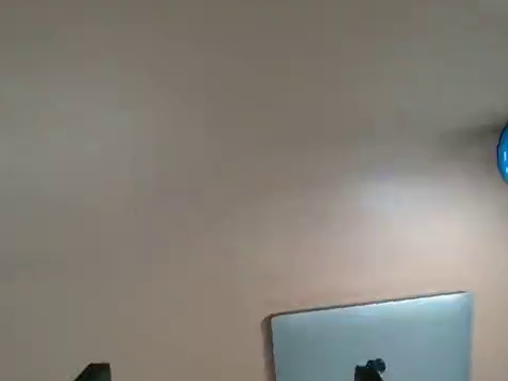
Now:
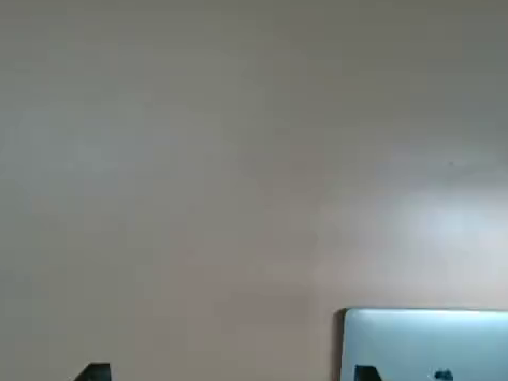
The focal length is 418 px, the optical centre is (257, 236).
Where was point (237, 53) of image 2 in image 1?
[122, 73]
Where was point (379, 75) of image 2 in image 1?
[276, 76]
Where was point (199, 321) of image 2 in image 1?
[133, 343]
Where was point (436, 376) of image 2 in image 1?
[369, 365]
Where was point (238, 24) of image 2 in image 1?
[117, 41]
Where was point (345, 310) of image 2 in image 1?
[271, 316]
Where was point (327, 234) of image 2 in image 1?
[244, 246]
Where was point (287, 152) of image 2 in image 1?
[191, 170]
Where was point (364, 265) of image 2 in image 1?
[286, 271]
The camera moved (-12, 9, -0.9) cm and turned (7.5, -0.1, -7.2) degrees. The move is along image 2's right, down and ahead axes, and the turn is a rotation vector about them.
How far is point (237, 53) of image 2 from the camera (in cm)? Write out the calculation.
In image 1: (122, 73)
Lens distortion: small
Corrected for the turn = (122, 73) rotated by (-7.5, 0.1, 7.2) degrees = (146, 119)
Parallax in x = 146 − 237 = -91 px
Pixels from centre = 146 − 257 = -111 px
Depth = (focal length × move right − pixels from centre × move ahead) ÷ parallax = (418 × (-12) − (-111) × (-0.9)) ÷ (-91) = (-5016 − 99.9) ÷ (-91) = -5115.9 ÷ (-91) = 56.2 cm
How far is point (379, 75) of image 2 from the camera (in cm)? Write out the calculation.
In image 1: (276, 76)
Lens distortion: small
Corrected for the turn = (276, 76) rotated by (-7.5, 0.1, 7.2) degrees = (292, 139)
Parallax in x = 292 − 379 = -87 px
Pixels from centre = 292 − 257 = 35 px
Depth = (focal length × move right − pixels from centre × move ahead) ÷ parallax = (418 × (-12) − 35 × (-0.9)) ÷ (-87) = (-5016 − (-31.5)) ÷ (-87) = -4984.5 ÷ (-87) = 57.3 cm
